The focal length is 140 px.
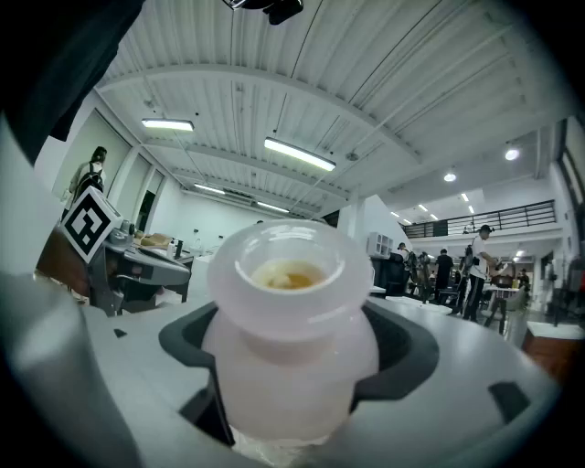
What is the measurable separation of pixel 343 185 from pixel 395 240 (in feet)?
9.959

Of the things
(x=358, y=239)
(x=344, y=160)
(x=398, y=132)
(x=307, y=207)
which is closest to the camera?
(x=398, y=132)

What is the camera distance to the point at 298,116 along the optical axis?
1577 mm

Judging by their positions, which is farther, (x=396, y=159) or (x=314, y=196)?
(x=314, y=196)

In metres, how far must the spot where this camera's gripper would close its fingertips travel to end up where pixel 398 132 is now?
2.297

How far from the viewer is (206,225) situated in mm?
5072

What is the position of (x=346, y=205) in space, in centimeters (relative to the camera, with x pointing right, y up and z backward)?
(139.6, 67.1, -348.8)

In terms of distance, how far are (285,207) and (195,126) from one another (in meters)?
3.642

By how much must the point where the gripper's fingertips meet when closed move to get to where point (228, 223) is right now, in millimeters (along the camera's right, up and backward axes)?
(-2644, 342, -5214)

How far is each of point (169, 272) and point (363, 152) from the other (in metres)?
2.573

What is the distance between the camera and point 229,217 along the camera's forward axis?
5342 mm

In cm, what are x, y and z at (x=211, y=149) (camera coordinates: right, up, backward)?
(-182.0, 179.4, -253.0)

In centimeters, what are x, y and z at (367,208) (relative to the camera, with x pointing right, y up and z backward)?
(227.9, 67.0, -394.3)

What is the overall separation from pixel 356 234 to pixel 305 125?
224.0 centimetres

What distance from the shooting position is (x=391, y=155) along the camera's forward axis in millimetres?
1778

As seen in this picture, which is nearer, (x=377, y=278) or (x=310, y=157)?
(x=310, y=157)

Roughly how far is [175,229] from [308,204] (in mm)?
5554

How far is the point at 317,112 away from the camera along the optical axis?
1.459 m

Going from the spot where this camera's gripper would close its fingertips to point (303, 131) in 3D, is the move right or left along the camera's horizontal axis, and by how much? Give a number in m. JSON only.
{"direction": "right", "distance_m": 0.143}

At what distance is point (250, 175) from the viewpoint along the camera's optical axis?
358.2cm

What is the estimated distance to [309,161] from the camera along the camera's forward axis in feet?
6.779

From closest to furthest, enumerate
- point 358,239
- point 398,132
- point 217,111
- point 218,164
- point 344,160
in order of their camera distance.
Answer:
point 398,132
point 217,111
point 344,160
point 358,239
point 218,164

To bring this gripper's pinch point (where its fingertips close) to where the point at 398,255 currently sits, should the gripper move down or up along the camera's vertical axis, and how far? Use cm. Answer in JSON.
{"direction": "down", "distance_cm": 41.2}

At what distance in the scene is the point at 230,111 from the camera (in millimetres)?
1584

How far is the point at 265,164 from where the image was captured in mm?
2833

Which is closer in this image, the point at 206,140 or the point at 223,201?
the point at 206,140

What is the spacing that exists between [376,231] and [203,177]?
5.680m
